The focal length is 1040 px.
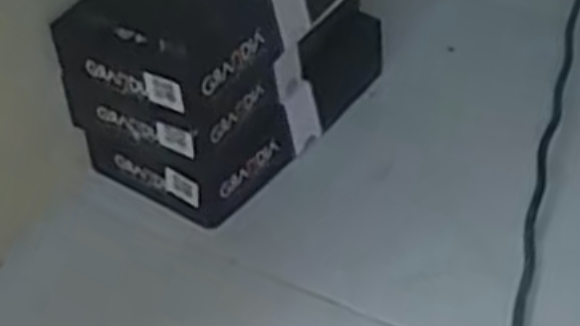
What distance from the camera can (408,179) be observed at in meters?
1.048

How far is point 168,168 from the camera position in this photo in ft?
3.180

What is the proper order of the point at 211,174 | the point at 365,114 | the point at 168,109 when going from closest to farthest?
1. the point at 168,109
2. the point at 211,174
3. the point at 365,114

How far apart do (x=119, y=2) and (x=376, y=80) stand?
315 mm

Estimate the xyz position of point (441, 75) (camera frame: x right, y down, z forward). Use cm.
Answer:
(16.9, -9.7, 115.8)

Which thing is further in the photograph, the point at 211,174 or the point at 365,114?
the point at 365,114

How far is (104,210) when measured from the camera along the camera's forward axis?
1049 mm

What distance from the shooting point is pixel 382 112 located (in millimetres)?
1102

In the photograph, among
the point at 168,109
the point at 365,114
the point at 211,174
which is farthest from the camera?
the point at 365,114

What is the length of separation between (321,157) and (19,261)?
1.053 ft

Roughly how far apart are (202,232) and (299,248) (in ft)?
0.316

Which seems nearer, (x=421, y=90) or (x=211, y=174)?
(x=211, y=174)

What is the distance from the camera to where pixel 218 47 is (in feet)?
2.941

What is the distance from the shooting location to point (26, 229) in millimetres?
1007

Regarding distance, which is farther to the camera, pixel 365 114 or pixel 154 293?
pixel 365 114

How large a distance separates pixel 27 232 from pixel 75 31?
21.9cm

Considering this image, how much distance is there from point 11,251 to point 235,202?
222 mm

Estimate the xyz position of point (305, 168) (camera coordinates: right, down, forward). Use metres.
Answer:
(0.016, 0.006, 1.071)

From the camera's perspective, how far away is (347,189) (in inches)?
41.32

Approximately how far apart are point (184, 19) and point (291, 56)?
0.116 meters

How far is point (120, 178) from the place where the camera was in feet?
3.379

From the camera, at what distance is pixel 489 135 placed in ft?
3.498

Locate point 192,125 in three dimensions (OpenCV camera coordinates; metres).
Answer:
(-0.083, -0.032, 0.880)
